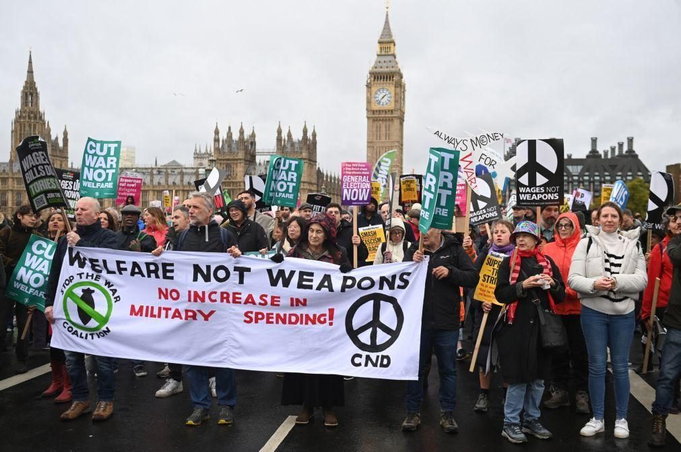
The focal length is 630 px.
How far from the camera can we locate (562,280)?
5551 millimetres

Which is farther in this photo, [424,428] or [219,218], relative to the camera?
[219,218]

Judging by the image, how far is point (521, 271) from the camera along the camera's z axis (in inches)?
216

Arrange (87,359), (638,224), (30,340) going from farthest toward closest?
1. (638,224)
2. (30,340)
3. (87,359)

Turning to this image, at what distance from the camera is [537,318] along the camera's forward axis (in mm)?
5465

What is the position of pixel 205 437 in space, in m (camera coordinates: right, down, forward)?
(-1.16, 1.82, 5.43)

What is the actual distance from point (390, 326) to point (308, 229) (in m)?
1.17

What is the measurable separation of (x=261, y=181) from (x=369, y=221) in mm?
3080

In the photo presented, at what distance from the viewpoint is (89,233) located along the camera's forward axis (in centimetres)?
617

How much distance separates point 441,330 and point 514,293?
0.72 m

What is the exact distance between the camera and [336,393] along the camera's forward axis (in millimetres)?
5801

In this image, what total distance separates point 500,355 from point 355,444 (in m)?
1.48

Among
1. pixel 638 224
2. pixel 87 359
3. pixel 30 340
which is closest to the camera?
pixel 87 359

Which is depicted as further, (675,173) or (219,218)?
(675,173)

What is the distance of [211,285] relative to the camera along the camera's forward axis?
5.93 metres

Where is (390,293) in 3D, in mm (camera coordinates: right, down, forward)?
(447, 600, 5656)

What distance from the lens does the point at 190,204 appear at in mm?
6082

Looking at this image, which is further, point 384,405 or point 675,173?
point 675,173

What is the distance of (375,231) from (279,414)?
4.22 metres

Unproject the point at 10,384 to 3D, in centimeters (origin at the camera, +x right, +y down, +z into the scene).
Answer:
(-376, 180, 720)

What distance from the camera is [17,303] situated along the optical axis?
877 cm

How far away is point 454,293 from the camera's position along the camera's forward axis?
5.70m

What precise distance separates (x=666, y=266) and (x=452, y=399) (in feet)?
8.84
